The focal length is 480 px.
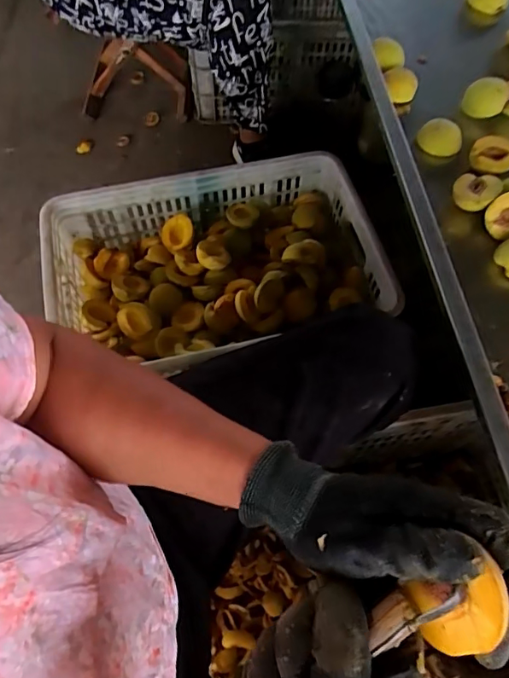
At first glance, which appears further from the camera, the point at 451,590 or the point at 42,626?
the point at 42,626

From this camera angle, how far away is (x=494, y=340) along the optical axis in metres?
0.541

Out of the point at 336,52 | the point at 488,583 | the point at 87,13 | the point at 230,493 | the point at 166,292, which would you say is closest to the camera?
the point at 488,583

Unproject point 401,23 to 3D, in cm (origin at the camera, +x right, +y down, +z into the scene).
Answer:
(26.2, -56.1, 85.1)

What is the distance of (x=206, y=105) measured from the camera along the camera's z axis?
1.191m

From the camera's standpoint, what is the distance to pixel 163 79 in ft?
3.974

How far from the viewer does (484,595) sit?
222mm

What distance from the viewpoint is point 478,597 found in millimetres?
223

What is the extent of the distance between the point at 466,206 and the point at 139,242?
1.858ft

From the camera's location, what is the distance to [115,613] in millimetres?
328

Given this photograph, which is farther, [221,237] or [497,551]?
[221,237]

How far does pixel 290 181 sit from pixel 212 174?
5.93 inches

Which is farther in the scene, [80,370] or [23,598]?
[80,370]

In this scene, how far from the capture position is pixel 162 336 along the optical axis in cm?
77.1

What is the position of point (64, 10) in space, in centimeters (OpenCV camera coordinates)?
(-36.9, -63.8, 92.9)

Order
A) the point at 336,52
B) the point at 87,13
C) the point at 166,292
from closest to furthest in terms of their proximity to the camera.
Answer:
the point at 166,292 < the point at 87,13 < the point at 336,52

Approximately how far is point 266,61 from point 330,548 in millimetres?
904

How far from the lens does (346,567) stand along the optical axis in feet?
0.800

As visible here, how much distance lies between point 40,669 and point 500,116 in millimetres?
814

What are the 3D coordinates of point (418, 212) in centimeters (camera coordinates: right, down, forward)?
(19.2, -14.7, 56.1)

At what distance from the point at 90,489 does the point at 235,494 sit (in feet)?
0.333

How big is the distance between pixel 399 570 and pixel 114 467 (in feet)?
0.621

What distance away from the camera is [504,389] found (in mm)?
510
